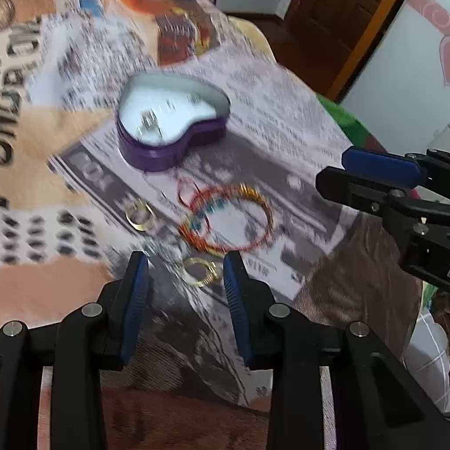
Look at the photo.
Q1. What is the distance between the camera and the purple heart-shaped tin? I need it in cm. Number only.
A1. 22.9

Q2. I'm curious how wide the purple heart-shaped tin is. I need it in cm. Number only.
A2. 9.3

